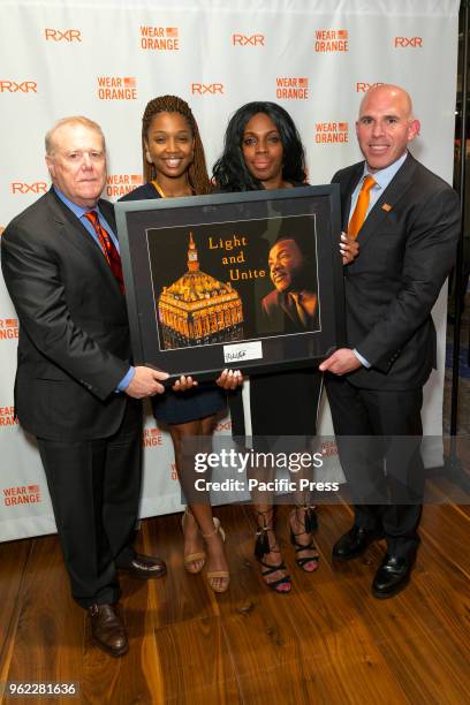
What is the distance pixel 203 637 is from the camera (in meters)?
2.23

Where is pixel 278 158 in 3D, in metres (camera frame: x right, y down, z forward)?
(0.16, -0.72, 2.27)

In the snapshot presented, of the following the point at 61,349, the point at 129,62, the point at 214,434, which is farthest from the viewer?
the point at 214,434

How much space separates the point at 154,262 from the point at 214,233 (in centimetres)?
22

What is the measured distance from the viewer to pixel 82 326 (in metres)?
1.99

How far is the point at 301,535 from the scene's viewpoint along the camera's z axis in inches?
104

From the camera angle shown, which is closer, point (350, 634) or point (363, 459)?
point (350, 634)

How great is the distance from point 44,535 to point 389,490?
1720 millimetres

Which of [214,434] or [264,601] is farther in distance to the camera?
[214,434]

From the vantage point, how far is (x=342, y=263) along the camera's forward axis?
2.11m

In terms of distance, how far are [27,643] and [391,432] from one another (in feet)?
5.19

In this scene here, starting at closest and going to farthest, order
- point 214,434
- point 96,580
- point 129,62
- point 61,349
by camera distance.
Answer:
point 61,349 < point 96,580 < point 129,62 < point 214,434

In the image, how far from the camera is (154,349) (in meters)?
2.00

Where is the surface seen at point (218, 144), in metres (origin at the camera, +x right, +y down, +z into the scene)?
(-0.08, -0.97, 2.84)

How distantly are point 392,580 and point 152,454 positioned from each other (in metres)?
1.33

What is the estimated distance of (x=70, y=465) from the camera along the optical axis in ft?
6.87

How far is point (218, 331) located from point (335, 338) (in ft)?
1.40

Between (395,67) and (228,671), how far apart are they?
2766mm

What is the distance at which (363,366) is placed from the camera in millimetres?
2262

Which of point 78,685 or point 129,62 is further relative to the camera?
point 129,62

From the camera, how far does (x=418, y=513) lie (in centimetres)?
246

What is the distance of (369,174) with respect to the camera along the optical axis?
2262mm

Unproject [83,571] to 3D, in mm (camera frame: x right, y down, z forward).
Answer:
(-554, 803, 2223)
